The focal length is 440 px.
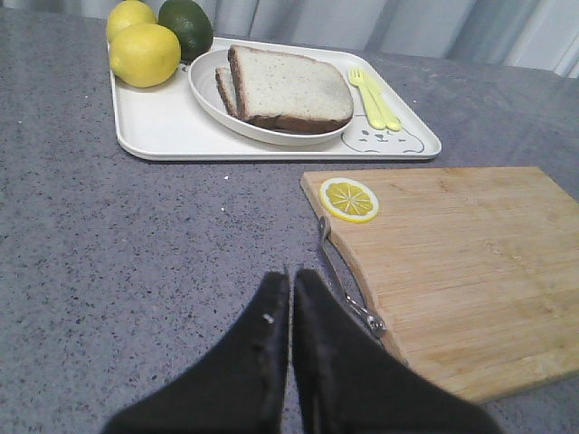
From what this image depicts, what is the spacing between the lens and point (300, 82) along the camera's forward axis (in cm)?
49.6

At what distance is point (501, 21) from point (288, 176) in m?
0.65

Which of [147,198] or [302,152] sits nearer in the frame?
[147,198]

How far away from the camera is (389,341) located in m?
0.31

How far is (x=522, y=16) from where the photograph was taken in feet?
2.79

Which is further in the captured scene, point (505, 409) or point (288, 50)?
point (288, 50)

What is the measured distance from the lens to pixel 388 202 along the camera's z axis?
425 millimetres

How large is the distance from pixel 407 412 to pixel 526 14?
972 mm

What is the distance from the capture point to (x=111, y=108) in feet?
1.51

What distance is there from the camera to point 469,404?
0.225 feet

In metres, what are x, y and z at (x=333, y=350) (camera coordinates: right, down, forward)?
(0.008, 0.028, 0.082)

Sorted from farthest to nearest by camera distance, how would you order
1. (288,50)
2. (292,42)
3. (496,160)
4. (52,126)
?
1. (292,42)
2. (288,50)
3. (496,160)
4. (52,126)

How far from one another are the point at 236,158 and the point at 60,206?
0.16m

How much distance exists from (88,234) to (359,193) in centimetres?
23.5

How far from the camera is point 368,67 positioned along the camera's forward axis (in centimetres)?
68.4

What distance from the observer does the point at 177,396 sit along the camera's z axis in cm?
6.5

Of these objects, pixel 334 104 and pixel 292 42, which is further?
pixel 292 42

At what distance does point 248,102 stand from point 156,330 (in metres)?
0.25

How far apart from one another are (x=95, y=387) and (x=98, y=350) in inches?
0.91

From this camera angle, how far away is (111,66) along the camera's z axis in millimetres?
468

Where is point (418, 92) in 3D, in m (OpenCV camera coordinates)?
(0.200, -0.163, 0.695)

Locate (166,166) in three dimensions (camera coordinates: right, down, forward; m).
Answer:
(-0.115, -0.028, 0.414)

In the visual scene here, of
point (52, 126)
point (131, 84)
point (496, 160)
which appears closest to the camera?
point (52, 126)
